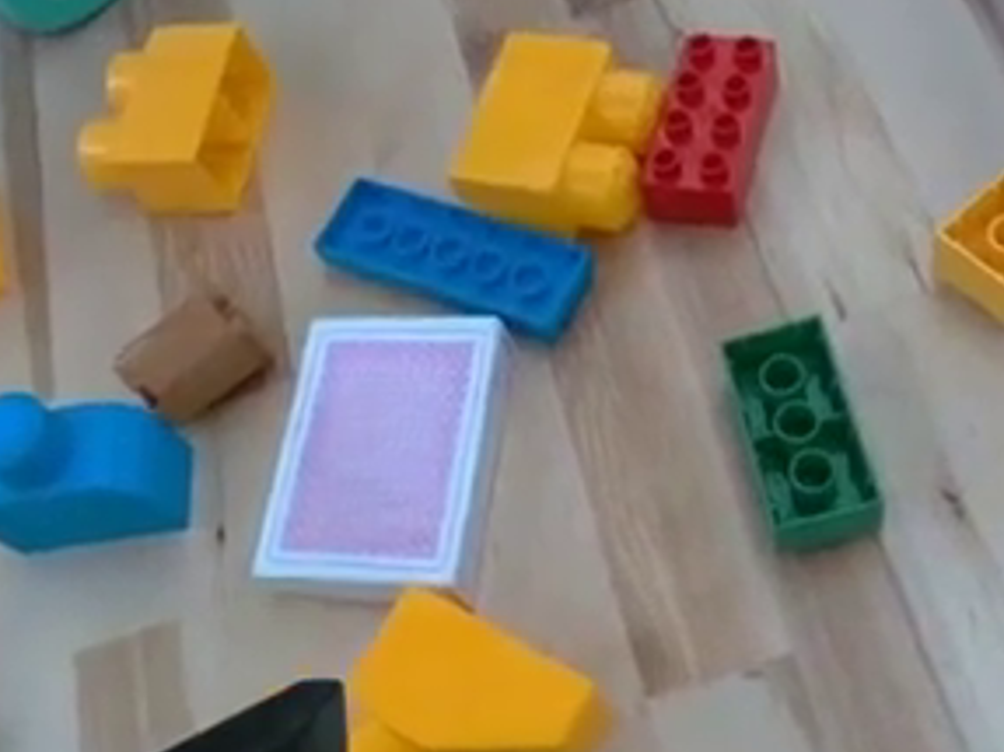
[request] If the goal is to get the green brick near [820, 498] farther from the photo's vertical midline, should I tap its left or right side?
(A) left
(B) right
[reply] (A) left
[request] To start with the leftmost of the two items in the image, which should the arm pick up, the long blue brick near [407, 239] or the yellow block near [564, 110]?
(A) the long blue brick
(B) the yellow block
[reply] (A) the long blue brick
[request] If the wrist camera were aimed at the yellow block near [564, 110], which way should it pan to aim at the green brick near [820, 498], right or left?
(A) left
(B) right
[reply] (B) right
